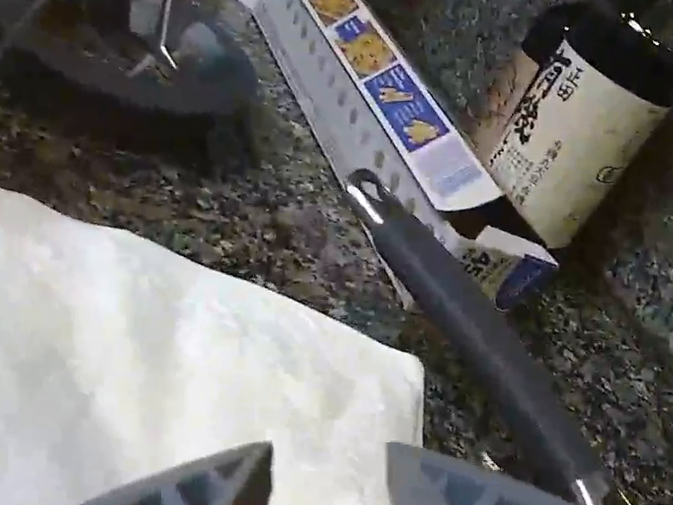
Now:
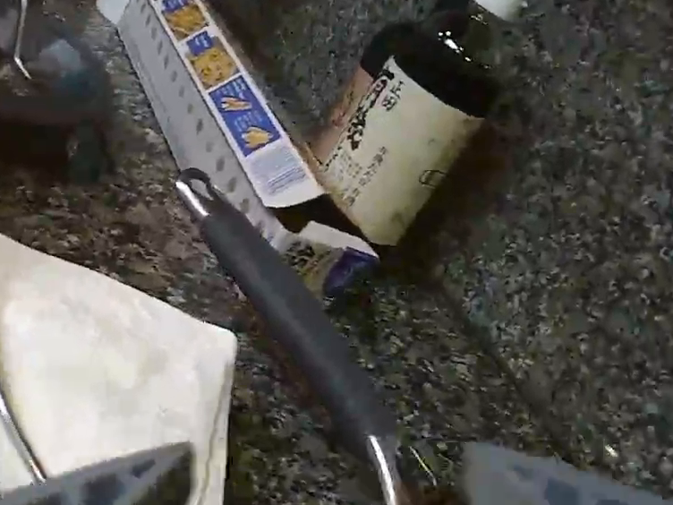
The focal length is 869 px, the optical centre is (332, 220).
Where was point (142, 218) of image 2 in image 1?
[295, 219]
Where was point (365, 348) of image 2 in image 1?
[543, 366]
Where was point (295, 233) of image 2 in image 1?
[470, 238]
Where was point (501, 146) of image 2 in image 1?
out of view
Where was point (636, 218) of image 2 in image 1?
out of view
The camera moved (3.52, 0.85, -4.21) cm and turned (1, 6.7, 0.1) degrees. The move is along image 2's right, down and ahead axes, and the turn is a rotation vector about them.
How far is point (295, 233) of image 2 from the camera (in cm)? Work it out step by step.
Match in image 1: (470, 238)
Lens distortion: small
Corrected for the turn = (470, 238) rotated by (-1, -6.7, -0.1) degrees = (367, 253)
Disparity in x = 367 − 295 = 72 px
Pixels from centre = 367 − 332 = 35 px
Depth = (focal length × move right − pixels from centre × move ahead) / disparity = (869 × 3.52 − 35 × (-4.21)) / 72 = (3058.88 − (-147.35)) / 72 = 3206.23 / 72 = 44.5 cm
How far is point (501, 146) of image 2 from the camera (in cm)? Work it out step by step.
Match in image 1: out of view, so can't triangulate
Estimated depth ≈ 59.2 cm
